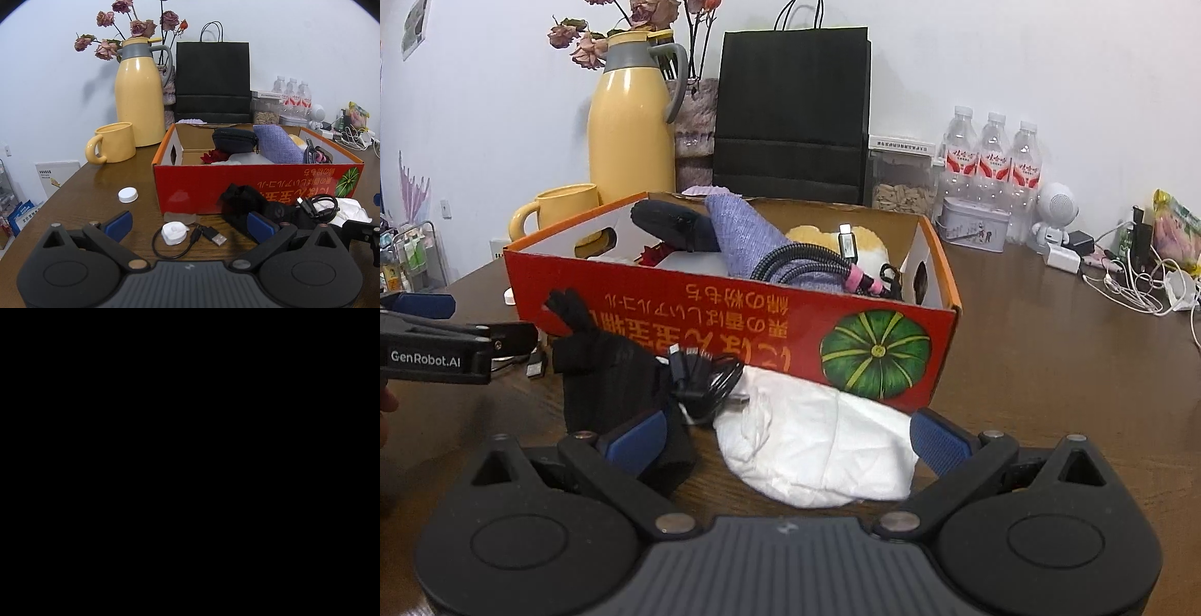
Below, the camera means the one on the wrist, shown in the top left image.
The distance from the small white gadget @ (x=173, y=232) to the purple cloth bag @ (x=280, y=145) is 7.7 inches.
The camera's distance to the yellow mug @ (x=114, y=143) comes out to 14.3 inches.
